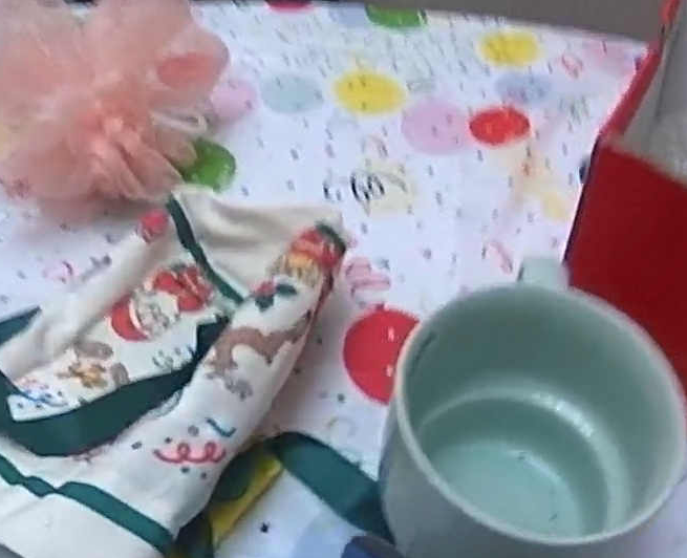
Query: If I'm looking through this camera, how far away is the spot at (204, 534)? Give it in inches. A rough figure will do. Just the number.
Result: 9
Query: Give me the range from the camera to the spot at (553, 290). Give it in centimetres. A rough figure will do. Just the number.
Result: 24
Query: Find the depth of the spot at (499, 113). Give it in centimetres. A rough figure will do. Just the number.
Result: 44
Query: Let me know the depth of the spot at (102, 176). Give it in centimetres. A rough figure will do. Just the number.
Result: 34
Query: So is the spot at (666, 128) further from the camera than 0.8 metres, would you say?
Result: no
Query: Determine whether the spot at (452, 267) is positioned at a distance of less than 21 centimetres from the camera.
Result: no
